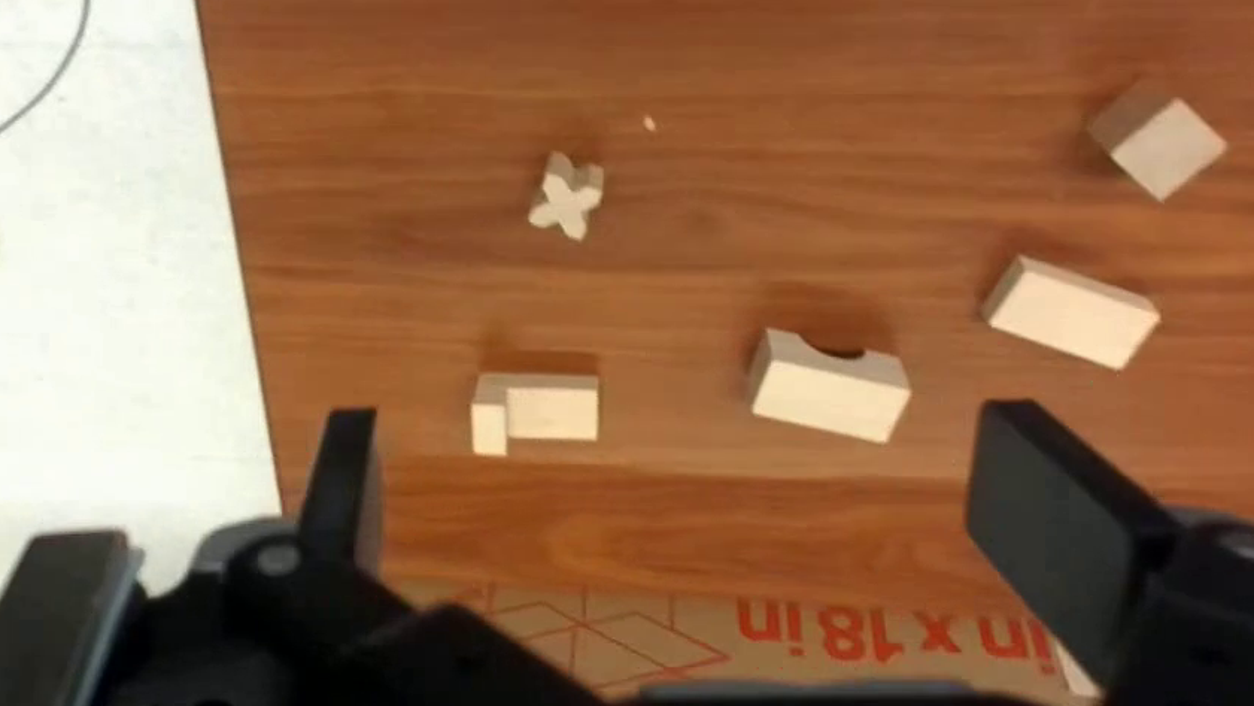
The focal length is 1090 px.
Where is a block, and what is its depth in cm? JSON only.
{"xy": [1050, 308], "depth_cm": 46.2}
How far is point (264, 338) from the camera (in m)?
0.556
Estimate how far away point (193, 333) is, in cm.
63.4
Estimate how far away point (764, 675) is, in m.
0.562
